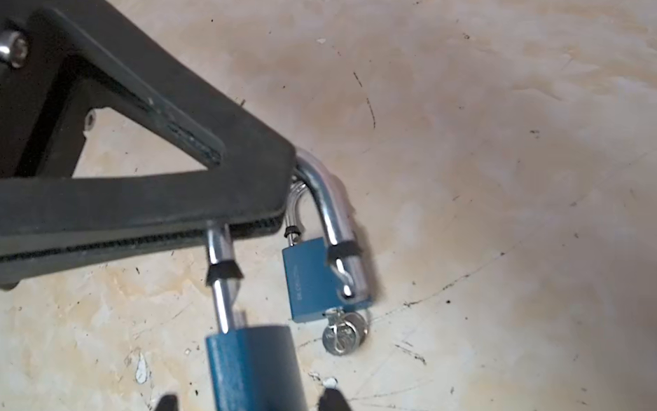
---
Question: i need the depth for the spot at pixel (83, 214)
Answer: About 3.3in

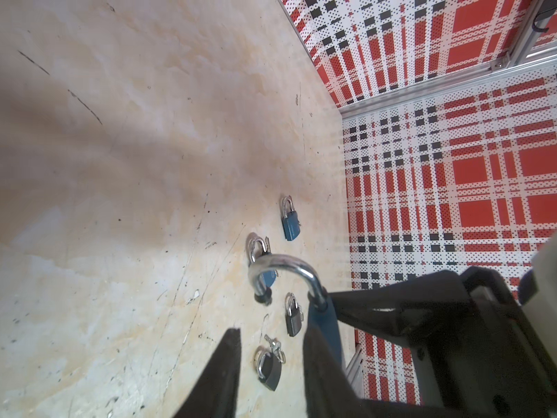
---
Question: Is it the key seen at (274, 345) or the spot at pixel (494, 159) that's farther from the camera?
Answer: The spot at pixel (494, 159)

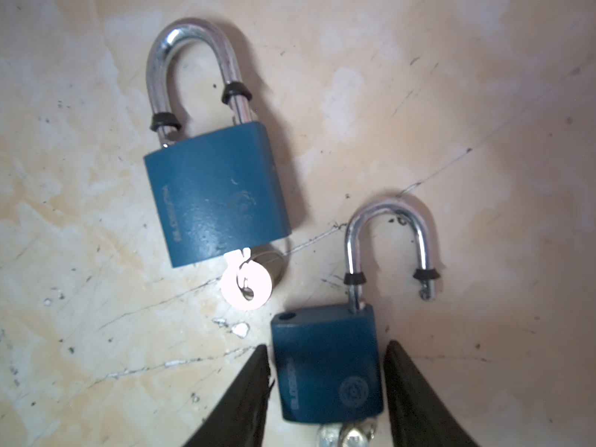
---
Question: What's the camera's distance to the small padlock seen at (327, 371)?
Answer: About 3.4in

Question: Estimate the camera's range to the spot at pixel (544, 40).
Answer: About 3.0in

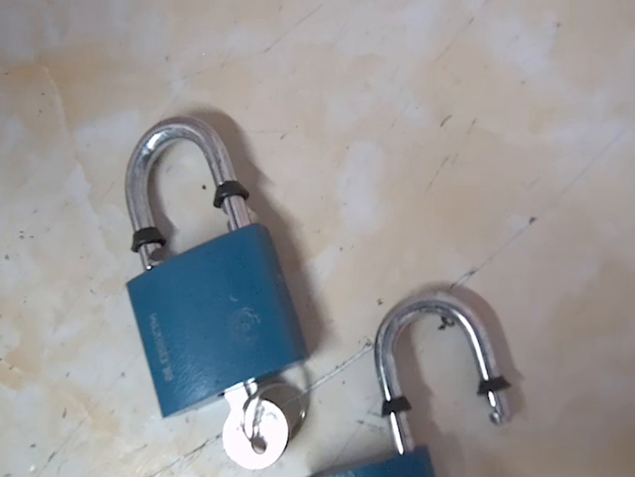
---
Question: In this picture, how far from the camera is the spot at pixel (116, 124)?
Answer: About 7.6in

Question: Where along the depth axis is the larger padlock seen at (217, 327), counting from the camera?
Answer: About 6.0in

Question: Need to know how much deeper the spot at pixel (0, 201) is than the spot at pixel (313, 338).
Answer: About 1.6in

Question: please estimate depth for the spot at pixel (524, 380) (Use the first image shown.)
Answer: About 9.7in

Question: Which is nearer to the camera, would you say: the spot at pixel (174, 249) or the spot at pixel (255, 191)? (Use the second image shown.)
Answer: The spot at pixel (174, 249)

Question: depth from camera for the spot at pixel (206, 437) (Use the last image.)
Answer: About 6.5in

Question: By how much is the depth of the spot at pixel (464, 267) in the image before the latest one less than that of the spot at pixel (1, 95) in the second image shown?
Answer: 1.1in

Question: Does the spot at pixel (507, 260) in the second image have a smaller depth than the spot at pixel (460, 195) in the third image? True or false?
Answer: False

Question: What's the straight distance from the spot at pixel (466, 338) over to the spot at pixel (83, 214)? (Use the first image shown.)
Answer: About 8.4in

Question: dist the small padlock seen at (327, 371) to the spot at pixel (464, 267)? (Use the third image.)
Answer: About 2.4in

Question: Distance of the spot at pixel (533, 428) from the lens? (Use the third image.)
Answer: About 3.4in

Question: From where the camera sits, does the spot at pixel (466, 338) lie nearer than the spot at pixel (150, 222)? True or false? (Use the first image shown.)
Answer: False

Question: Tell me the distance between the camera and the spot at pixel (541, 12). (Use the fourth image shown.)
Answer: About 6.2in

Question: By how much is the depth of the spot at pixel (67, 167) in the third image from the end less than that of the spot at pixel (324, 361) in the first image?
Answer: 5.1in

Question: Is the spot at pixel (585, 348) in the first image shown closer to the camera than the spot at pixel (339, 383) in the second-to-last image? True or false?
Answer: False

